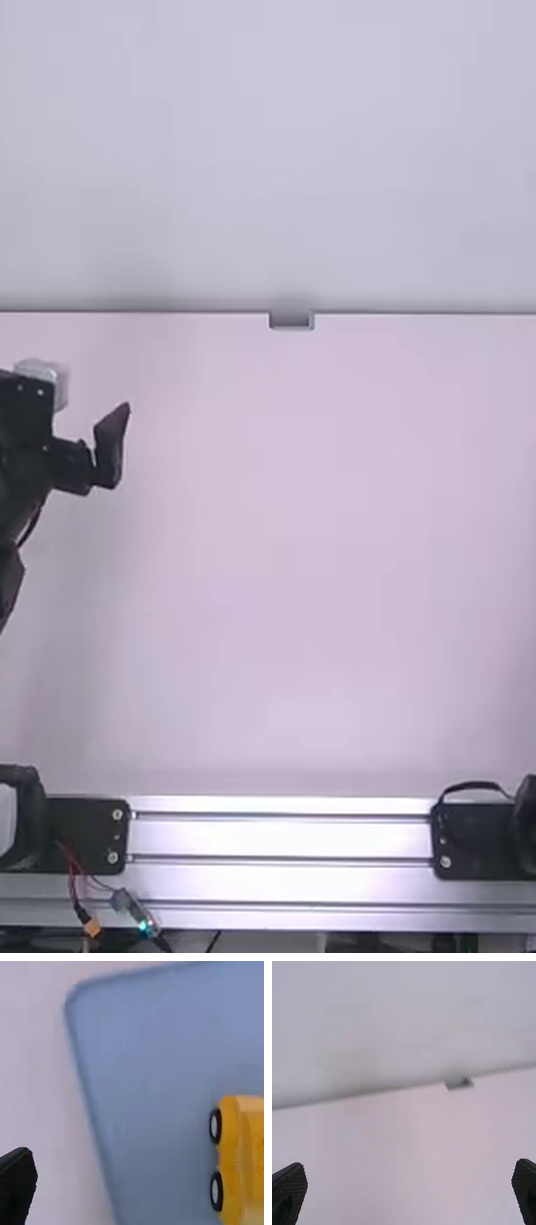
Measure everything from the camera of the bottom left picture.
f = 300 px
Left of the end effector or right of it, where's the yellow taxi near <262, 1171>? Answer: Right
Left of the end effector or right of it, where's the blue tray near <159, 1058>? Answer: Left
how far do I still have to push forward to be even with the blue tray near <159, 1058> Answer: 15.7 cm
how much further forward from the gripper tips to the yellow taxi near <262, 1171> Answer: 5.5 cm
